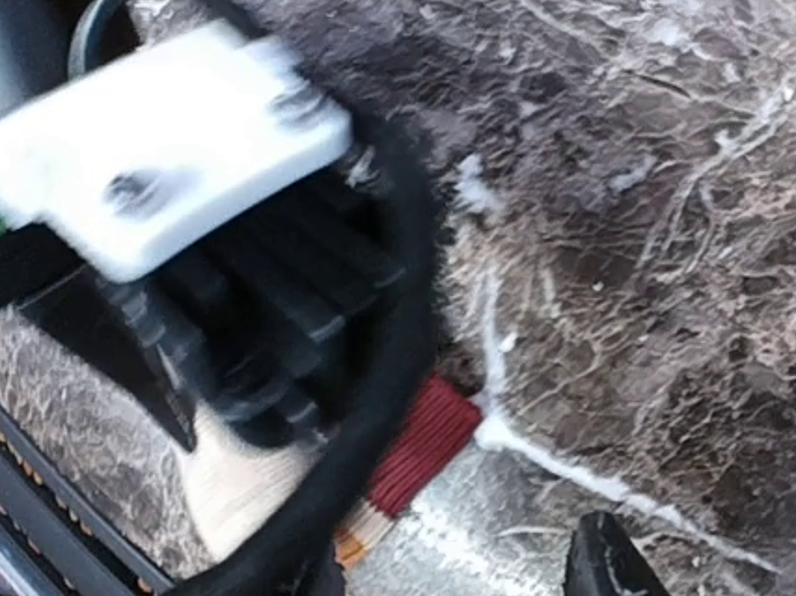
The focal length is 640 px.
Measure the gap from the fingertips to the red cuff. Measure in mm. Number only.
94
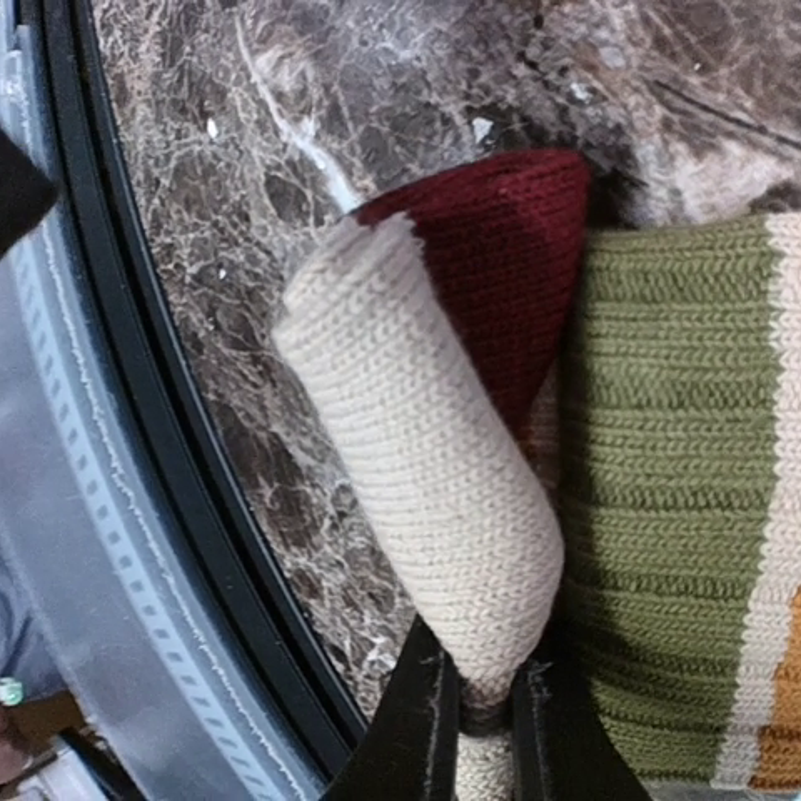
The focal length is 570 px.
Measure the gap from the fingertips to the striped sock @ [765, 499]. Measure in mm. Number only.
42
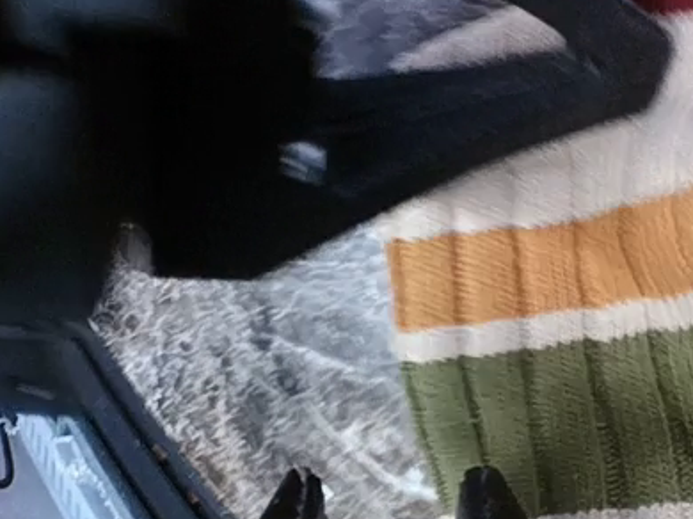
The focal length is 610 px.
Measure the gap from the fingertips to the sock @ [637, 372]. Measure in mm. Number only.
52
